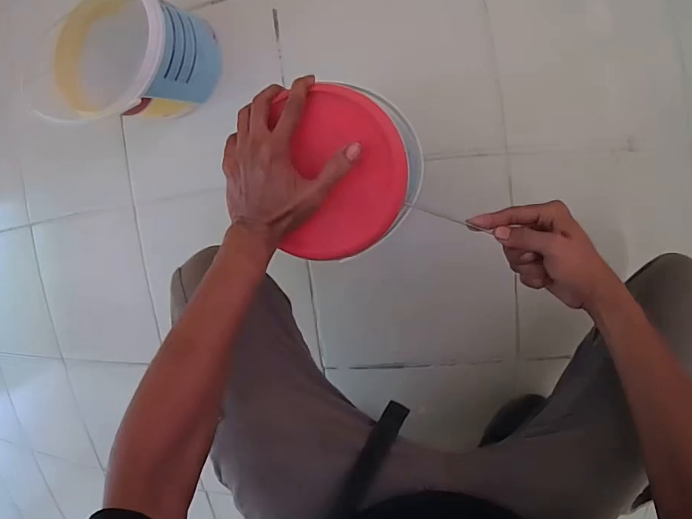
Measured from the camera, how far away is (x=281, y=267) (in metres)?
0.729

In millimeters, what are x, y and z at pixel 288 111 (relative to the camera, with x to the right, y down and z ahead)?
(-55, -144, 433)

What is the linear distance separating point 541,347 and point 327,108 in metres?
0.468

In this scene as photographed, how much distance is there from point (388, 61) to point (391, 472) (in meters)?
0.524

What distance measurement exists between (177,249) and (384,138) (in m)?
0.439

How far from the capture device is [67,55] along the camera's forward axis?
1.604 feet

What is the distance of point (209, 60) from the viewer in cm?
61.0

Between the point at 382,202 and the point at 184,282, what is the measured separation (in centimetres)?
23.1

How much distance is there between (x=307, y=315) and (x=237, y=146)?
33.5 centimetres

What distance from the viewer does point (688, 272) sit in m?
0.420

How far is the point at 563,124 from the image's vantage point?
572mm

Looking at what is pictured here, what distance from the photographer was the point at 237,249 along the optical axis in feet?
1.410

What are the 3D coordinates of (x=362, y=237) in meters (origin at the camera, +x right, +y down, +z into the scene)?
(0.017, -0.022, 0.465)

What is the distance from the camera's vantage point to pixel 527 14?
54.8 centimetres

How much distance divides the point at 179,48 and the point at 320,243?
0.325 m

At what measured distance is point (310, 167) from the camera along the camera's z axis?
0.459 metres

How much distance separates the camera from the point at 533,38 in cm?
55.6

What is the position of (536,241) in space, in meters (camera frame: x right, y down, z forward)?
(0.182, -0.018, 0.418)
